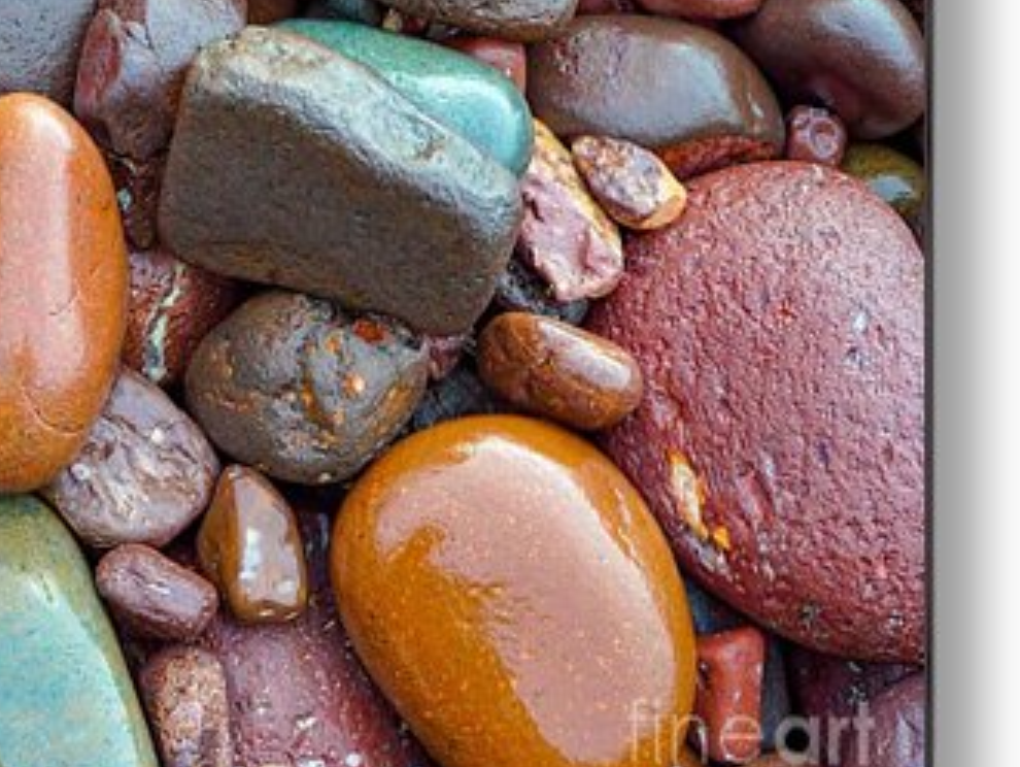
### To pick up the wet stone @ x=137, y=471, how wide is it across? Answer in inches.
1.3

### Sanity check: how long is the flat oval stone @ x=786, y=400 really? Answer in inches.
3.7

